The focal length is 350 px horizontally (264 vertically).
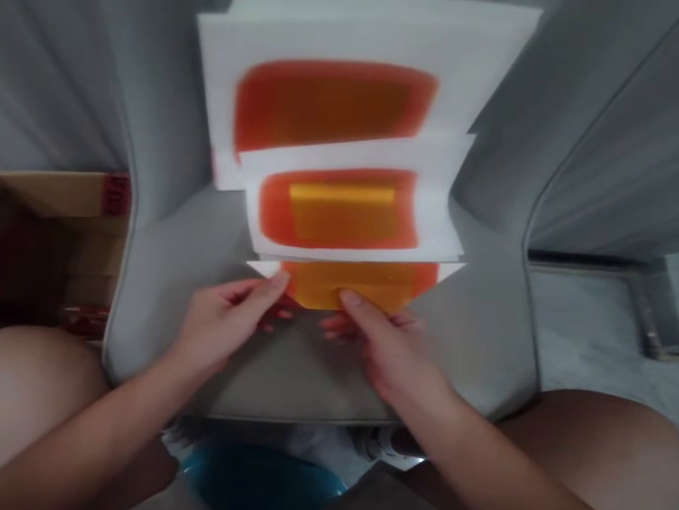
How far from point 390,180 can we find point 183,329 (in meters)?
0.32

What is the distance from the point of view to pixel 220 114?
35.2 cm

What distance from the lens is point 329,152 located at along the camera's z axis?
16.24 inches

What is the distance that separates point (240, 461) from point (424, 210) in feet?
2.12

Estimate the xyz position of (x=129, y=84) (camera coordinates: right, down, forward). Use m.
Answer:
(-0.179, -0.190, 0.310)

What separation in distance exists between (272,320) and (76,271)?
0.71 metres

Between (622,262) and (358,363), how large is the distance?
110.5cm

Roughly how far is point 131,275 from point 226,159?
0.20 metres

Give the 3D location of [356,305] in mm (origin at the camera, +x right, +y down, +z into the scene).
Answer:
(13, 55, 291)

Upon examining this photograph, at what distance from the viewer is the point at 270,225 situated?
401mm

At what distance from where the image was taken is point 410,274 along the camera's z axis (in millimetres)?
319

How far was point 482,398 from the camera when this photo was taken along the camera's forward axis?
0.37 metres

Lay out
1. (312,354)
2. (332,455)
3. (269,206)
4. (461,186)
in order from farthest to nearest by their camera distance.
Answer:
1. (332,455)
2. (461,186)
3. (269,206)
4. (312,354)

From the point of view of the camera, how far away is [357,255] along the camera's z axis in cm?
40.1

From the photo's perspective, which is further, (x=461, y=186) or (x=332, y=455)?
(x=332, y=455)

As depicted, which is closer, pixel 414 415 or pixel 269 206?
pixel 414 415

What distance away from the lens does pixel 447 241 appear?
448mm

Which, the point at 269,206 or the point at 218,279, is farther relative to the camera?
the point at 269,206

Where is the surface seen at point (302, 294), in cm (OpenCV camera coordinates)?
(-3.1, 4.4, 30.0)

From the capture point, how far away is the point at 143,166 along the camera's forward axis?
352 mm

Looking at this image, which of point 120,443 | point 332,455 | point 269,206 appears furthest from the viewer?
point 332,455

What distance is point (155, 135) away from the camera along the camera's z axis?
343mm

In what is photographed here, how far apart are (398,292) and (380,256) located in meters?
0.11
